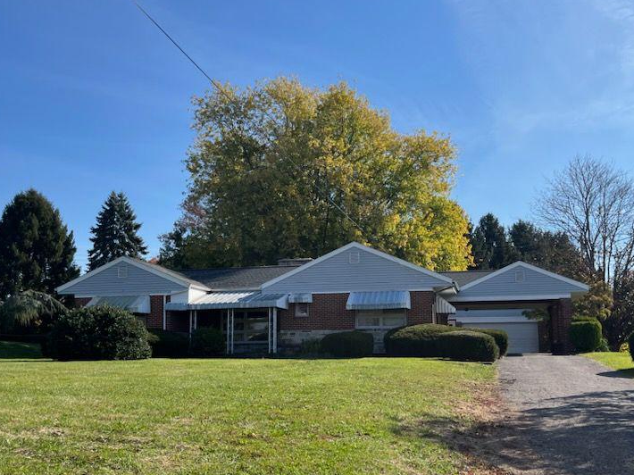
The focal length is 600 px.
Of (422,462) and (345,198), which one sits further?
(345,198)

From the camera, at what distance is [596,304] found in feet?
111

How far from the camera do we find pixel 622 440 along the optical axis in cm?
758

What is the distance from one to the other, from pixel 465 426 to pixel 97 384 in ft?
20.4

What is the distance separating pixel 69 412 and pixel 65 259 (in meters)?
42.3

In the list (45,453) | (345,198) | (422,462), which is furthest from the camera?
(345,198)

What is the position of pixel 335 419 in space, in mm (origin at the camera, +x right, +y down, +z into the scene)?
(237, 2343, 7568)

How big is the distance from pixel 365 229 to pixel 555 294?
13608 mm

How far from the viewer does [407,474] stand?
220 inches

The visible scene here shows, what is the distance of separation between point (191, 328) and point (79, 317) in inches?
343

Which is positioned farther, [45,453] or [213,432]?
[213,432]

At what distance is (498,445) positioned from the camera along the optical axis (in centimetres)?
754

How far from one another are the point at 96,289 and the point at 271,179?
533 inches

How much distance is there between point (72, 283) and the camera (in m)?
30.9

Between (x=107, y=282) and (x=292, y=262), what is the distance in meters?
9.44

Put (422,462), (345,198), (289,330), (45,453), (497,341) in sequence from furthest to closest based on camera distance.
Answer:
(345,198)
(289,330)
(497,341)
(422,462)
(45,453)

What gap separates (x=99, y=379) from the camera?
36.7 ft

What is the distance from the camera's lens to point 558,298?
28.8 metres

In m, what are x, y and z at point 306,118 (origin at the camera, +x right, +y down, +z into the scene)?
(-0.66, -8.14, 41.74)

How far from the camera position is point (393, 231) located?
39.0 meters

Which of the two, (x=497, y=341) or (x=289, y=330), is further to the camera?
(x=289, y=330)

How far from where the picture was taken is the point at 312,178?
131 ft

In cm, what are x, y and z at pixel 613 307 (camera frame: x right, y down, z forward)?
(1864, 439, 3641)
